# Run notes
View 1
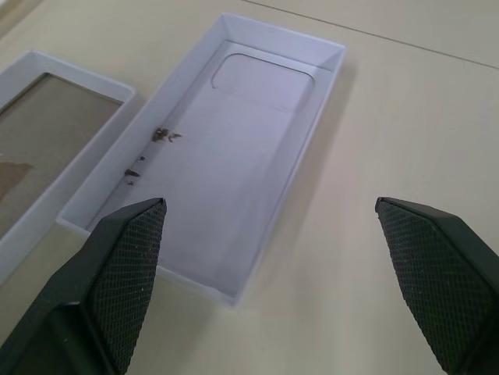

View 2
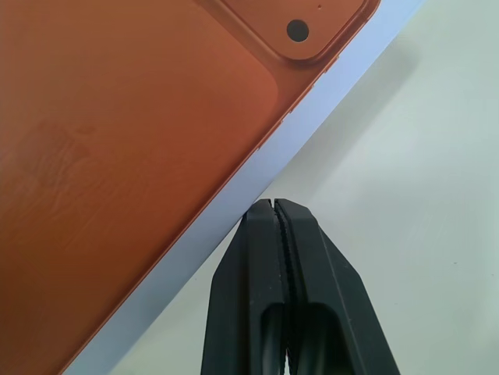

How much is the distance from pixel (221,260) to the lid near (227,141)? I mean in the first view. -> 94 mm
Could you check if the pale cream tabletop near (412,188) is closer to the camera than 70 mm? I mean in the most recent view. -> no
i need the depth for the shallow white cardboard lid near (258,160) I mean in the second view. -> 91 mm
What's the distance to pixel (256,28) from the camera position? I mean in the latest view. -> 95 mm
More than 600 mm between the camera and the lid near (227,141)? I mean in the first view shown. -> no
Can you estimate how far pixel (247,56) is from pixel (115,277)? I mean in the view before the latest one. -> 258 mm
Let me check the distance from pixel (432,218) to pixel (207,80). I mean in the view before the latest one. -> 229 mm
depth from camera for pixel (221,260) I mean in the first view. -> 178 mm
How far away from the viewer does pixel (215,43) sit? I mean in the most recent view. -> 95 mm
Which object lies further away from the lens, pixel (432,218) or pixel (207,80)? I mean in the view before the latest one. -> pixel (207,80)
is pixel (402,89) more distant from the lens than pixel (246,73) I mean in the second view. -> yes
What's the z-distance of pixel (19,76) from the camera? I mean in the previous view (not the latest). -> 254 mm
